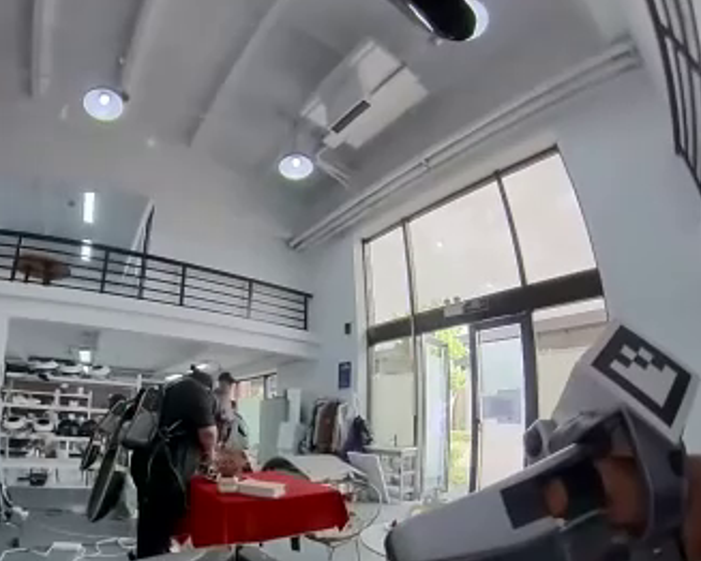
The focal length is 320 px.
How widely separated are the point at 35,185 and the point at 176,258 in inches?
105.93

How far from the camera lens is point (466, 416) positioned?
4385 millimetres

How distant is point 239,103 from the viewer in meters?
4.955

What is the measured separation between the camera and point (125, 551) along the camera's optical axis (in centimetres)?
139.7

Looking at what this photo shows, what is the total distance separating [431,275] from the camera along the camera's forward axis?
17.532 ft

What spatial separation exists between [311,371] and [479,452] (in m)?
3.068

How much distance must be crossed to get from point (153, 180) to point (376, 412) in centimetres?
537.2

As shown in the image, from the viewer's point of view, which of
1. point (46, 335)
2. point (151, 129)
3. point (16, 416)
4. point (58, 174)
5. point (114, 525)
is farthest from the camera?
point (151, 129)

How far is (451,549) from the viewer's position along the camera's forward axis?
0.109 meters

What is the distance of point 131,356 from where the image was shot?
14.844 feet

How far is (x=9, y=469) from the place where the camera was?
212.2cm

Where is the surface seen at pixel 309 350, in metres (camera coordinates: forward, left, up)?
(5.825, 0.695, -1.231)

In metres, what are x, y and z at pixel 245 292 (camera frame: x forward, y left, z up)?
(5.529, 1.776, -0.152)

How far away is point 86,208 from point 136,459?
16.556 ft

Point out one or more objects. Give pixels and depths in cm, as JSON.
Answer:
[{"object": "red table", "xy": [264, 512], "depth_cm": 117.7}, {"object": "black mezzanine railing", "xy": [76, 253], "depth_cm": 381.2}]

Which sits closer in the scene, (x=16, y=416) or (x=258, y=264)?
(x=16, y=416)

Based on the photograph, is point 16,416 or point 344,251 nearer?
point 16,416

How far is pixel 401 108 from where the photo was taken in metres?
5.056
